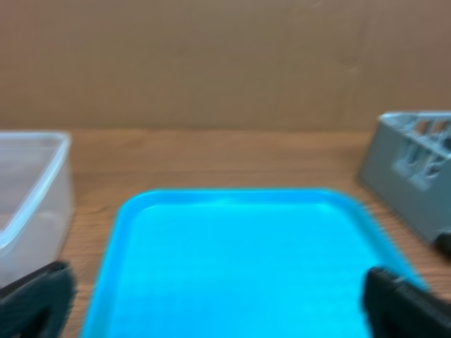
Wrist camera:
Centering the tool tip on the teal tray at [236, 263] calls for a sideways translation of 0.018 meters to the right.
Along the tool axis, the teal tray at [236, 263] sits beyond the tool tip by 0.169 meters.
